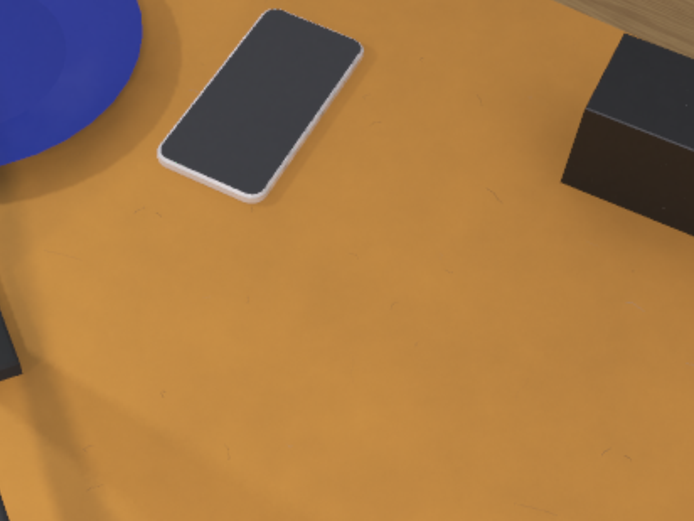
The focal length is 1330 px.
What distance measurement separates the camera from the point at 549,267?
2.736 feet

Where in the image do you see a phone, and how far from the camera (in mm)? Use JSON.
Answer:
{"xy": [261, 105], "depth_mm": 883}

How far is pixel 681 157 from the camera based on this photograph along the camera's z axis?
2.670ft

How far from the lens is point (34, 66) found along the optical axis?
89.3 centimetres

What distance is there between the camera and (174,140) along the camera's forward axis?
859mm

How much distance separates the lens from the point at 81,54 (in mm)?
898

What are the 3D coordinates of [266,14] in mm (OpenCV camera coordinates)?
(-56, -171, 935)

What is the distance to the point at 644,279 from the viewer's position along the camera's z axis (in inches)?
32.86

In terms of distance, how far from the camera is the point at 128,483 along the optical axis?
0.72 metres

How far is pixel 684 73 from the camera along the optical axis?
0.84m
